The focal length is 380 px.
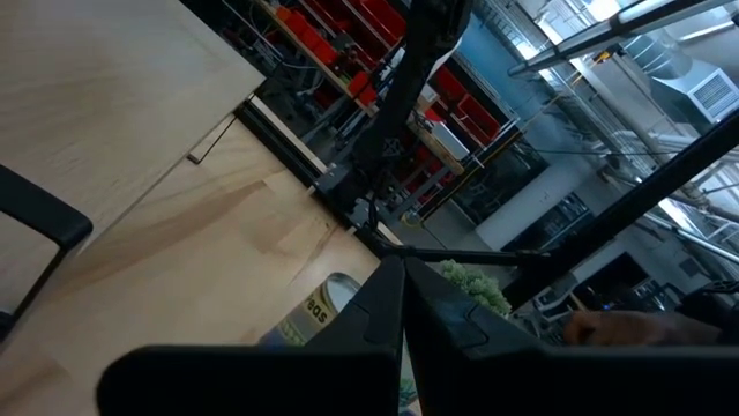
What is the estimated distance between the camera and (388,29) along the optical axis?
10.856ft

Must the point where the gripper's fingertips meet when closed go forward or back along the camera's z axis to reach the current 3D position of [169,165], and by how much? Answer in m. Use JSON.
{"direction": "forward", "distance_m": 0.085}

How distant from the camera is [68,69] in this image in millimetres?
187

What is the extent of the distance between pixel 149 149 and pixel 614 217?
71.8 cm

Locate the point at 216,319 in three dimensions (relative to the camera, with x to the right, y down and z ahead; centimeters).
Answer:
(-14.2, 9.8, 33.9)

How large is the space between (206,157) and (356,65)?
102.85 inches

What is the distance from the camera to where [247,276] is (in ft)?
1.355

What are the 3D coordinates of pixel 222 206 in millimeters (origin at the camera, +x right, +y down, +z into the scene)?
(-189, -7, 471)

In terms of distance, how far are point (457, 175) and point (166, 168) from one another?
2.597 meters

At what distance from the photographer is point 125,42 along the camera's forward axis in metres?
0.250

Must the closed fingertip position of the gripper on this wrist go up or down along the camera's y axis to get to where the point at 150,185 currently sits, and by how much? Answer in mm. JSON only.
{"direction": "up", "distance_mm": 31}

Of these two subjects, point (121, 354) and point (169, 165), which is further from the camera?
point (121, 354)

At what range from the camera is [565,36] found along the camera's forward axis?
131.00 inches

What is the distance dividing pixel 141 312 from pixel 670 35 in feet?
12.362

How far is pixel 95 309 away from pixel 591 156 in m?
4.459

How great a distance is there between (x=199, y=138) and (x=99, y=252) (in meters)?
0.148

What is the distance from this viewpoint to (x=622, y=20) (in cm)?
219.4

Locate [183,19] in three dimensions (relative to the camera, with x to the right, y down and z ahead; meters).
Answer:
(-0.191, -0.195, 0.375)

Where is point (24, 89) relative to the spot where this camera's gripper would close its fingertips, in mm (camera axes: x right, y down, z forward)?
(-157, -71, 47)

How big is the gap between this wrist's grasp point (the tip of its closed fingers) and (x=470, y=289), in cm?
53.4

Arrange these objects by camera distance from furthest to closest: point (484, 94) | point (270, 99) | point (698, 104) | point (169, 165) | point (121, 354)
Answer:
point (484, 94) > point (270, 99) > point (698, 104) > point (121, 354) > point (169, 165)

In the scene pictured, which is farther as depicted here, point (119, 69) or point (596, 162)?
point (596, 162)

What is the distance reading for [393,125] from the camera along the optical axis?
0.631 meters

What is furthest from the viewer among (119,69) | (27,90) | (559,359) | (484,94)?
(484,94)

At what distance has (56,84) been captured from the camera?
0.565 feet

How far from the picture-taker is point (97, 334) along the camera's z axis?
25.5cm

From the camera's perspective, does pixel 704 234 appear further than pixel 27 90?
Yes
